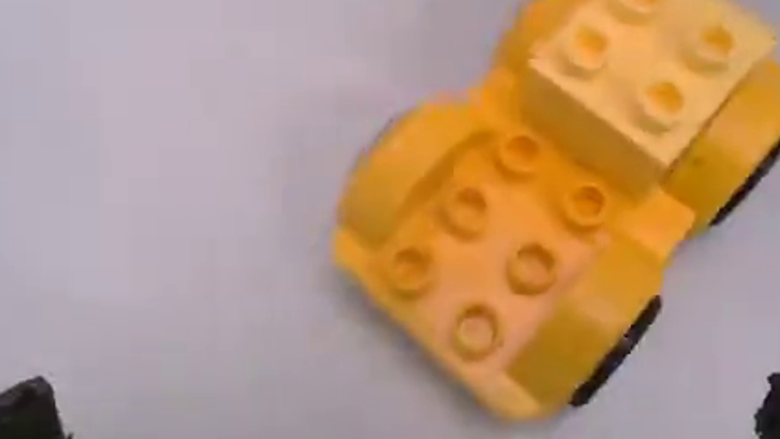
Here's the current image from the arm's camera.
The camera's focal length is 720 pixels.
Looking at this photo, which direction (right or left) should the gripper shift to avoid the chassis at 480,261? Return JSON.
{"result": "left"}
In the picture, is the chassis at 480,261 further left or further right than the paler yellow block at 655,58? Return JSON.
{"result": "left"}
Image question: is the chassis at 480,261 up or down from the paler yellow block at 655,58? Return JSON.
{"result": "down"}
